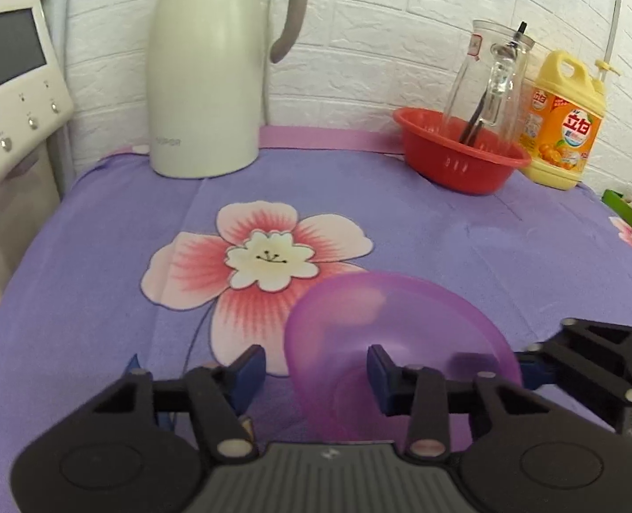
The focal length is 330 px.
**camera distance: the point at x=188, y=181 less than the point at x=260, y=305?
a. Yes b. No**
b.

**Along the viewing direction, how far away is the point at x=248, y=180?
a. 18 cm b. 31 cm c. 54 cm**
b.

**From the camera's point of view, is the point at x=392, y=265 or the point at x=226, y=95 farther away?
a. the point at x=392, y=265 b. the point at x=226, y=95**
b.

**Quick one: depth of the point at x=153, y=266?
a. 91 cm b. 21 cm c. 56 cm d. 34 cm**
b.

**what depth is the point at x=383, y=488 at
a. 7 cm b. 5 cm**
b.

